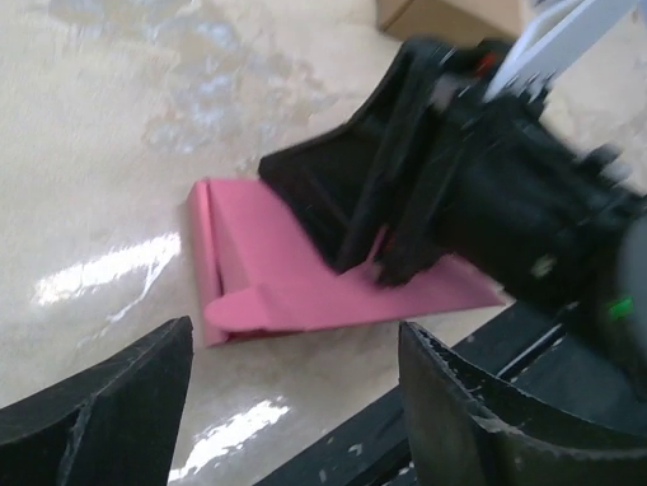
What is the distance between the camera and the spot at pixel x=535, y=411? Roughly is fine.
8 cm.
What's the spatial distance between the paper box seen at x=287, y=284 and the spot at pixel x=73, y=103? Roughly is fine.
15 cm.
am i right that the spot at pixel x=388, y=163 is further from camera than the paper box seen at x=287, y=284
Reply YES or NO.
NO.
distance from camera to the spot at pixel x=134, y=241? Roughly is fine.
25 cm.
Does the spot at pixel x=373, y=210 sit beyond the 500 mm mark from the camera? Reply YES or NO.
NO.
